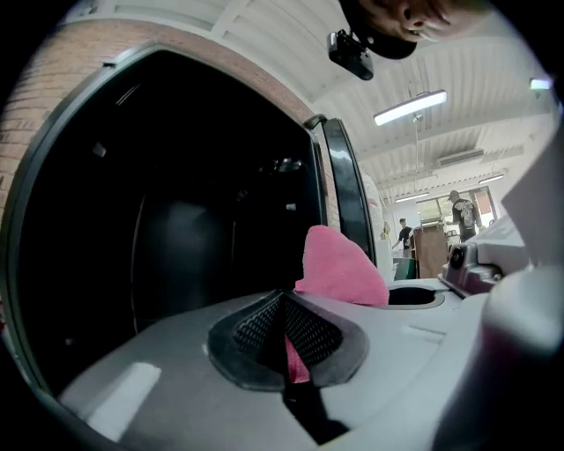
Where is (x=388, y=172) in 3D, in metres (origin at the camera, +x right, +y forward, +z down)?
(2.898, 2.901, -1.436)

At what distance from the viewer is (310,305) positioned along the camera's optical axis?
0.263 feet

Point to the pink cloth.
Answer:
(295, 361)

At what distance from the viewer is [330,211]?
0.218 meters

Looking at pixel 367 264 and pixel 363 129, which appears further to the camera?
pixel 363 129

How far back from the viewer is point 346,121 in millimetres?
1778

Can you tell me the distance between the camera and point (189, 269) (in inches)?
12.58

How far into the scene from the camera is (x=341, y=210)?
0.649ft

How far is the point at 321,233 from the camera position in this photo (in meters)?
0.115

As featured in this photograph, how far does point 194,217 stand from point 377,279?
1.418ft

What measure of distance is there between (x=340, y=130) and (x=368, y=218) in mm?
189

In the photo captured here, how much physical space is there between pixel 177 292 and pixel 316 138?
1.704 ft

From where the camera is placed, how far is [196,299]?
0.314 metres

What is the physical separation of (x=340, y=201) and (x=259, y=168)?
0.181 m

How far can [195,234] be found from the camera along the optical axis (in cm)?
34.8

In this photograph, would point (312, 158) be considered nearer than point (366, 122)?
Yes

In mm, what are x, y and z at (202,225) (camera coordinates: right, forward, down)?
(-238, 366, 0)

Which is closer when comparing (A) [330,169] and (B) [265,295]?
(B) [265,295]
